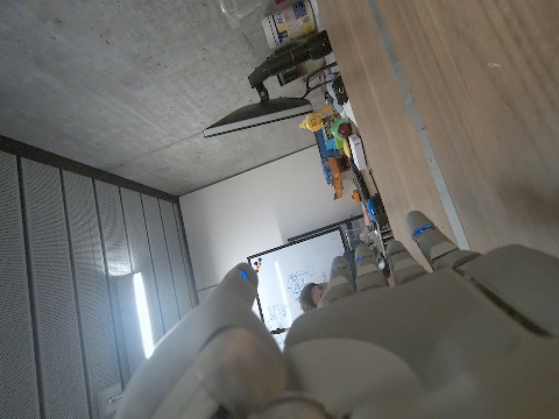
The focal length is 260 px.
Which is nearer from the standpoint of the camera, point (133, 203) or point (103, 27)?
point (103, 27)

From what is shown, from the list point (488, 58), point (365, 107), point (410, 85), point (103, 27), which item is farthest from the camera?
point (103, 27)

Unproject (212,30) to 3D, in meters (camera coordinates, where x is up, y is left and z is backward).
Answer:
(0.691, 0.274, -1.156)

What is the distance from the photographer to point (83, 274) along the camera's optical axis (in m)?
1.548

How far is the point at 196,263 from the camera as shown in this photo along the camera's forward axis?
2473 millimetres

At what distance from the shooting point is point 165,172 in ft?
7.127

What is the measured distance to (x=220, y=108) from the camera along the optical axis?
63.69 inches

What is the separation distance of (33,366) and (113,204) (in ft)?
3.169

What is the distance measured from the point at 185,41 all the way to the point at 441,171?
1273 mm

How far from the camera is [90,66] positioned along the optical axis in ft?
3.889

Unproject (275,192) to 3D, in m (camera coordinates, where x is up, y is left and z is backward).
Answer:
(0.136, 0.024, -2.370)

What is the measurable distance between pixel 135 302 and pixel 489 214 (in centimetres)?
191.5

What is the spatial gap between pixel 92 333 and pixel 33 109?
1062mm

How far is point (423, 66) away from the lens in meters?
0.184

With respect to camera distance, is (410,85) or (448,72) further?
(410,85)

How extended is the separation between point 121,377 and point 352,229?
166.6 cm

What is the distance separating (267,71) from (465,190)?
0.909 m

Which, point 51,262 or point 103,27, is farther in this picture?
point 51,262

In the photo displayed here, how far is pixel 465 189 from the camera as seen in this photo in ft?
0.558

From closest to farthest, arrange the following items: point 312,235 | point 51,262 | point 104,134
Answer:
point 51,262, point 104,134, point 312,235

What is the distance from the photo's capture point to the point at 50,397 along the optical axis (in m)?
1.219

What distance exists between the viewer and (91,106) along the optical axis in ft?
4.525

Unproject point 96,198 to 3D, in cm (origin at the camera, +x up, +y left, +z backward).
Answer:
(5.9, 117.5, -179.2)
